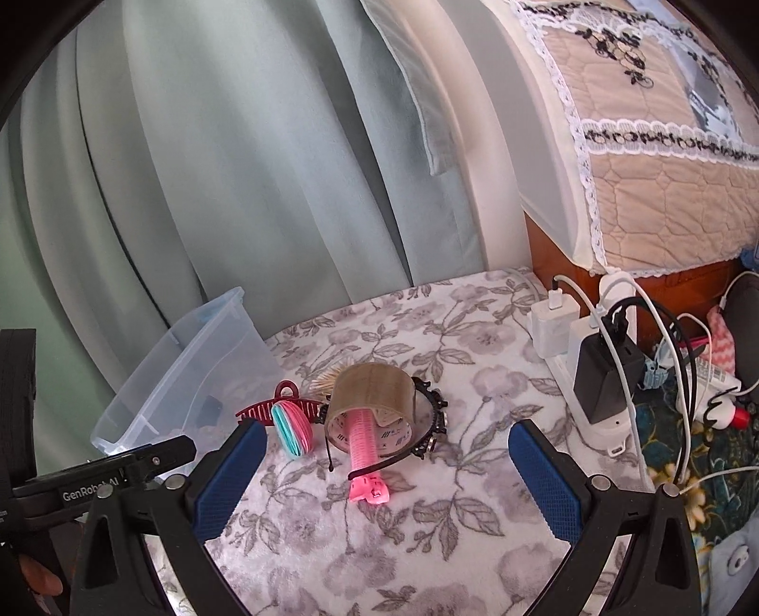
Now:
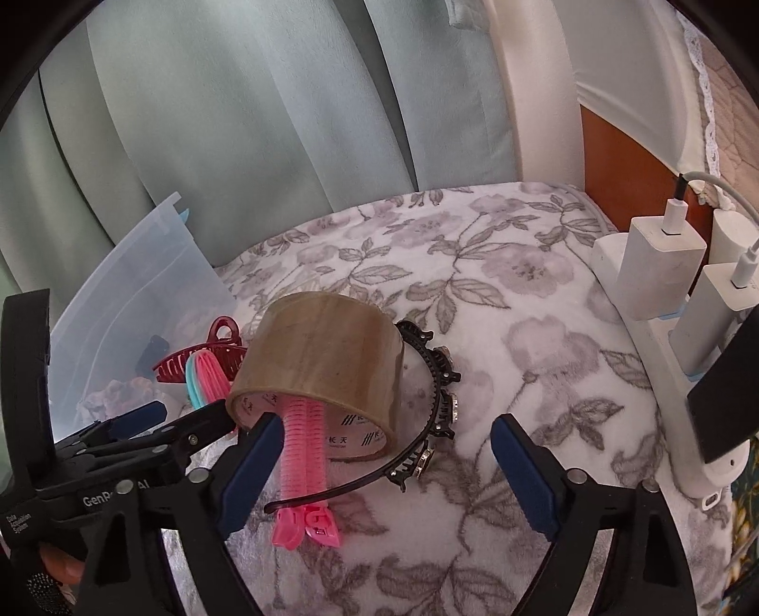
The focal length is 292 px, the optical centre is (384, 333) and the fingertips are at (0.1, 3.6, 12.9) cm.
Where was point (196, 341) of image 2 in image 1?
[260, 398]
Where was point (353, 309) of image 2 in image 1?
[389, 369]
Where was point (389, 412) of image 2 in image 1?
[413, 423]
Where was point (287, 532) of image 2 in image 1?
[361, 489]
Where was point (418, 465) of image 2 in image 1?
[429, 446]
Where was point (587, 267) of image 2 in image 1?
[525, 331]
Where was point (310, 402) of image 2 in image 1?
[366, 419]
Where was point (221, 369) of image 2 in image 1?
[300, 411]
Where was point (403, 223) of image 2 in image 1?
[405, 312]
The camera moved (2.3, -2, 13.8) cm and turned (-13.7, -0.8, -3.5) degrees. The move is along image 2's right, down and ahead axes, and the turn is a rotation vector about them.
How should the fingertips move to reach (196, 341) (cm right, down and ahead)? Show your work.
Match in image 1: (260, 398)
Lens distortion: too large to triangulate
Depth ~ 27.5 cm
Right of the camera ~ -20.8 cm
Down from the camera ~ 0.8 cm
From the fingertips = (right, down, depth) - fingertips = (-20.8, 0.8, 27.5) - (0.1, 3.6, 12.9) = (-20.9, -2.8, 14.6) cm
Between the fingers? no
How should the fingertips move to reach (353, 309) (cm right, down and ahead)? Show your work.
Match in image 1: (389, 369)
Lens distortion: small
With the camera's turn undone = (389, 369) rotated by (13.7, 0.8, 3.5) degrees = (393, 299)
Parallax in x = 393 - 353 = 40 px
Pixels from centre = 393 - 384 = 9 px
Depth = (focal length * move right - pixels from centre * move ahead) / parallax = (292 * 2.3 - 9 * 13.8) / 40 = (671.6 - 124.2) / 40 = 547.4 / 40 = 13.7 cm
Right of the camera = (x - centre x) * depth / focal length = (353 - 384) * 13.7 / 292 = -1.5 cm
Down from the camera = (y - centre y) * depth / focal length = (309 - 333) * 13.7 / 292 = -1.1 cm
From the fingertips = (right, down, depth) - fingertips = (-1.5, -1.1, 13.7) - (0.1, 3.6, 12.9) = (-1.6, -4.7, 0.8) cm
Between the fingers? no
